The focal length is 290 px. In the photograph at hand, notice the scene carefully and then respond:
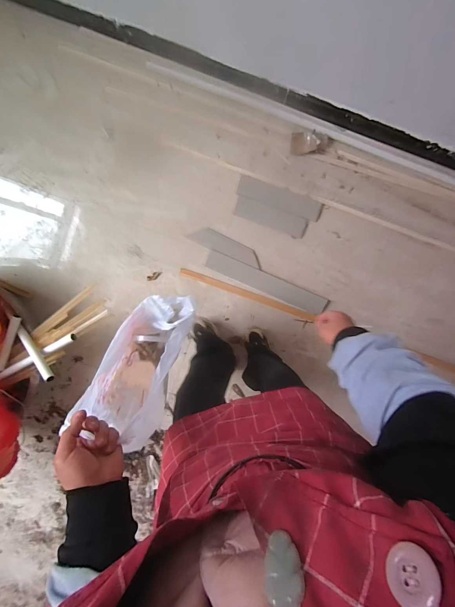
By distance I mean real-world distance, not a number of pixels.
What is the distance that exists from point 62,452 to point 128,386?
50.1 cm

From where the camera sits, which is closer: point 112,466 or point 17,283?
point 112,466

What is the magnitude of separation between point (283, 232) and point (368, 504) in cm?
104.3

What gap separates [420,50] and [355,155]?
1.010ft

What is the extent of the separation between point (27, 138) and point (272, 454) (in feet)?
4.515

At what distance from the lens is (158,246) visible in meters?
1.123

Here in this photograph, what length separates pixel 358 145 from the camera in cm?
104.3

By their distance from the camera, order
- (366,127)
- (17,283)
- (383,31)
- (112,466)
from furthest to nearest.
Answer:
1. (17,283)
2. (366,127)
3. (383,31)
4. (112,466)

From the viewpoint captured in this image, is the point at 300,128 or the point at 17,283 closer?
the point at 300,128

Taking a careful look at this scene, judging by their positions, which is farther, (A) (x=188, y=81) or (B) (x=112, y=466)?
(A) (x=188, y=81)

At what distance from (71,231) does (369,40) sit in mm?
1206

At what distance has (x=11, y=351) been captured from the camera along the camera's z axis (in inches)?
39.96

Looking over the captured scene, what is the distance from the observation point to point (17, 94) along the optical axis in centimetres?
109.3

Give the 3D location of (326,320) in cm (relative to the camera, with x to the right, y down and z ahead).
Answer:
(21.0, 3.6, 61.5)

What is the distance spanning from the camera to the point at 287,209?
3.623 ft

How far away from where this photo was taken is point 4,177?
1109 mm

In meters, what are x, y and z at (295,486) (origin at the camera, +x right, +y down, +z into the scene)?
(0.047, 0.126, 0.199)

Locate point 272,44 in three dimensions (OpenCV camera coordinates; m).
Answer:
(0.154, -0.896, 1.000)

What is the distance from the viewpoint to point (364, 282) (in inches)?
44.69

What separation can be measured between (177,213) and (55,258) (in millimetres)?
526

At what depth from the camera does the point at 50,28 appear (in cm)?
104.9

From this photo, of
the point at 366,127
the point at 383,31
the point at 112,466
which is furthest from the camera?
the point at 366,127

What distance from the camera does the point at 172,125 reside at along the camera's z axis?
106.5 centimetres
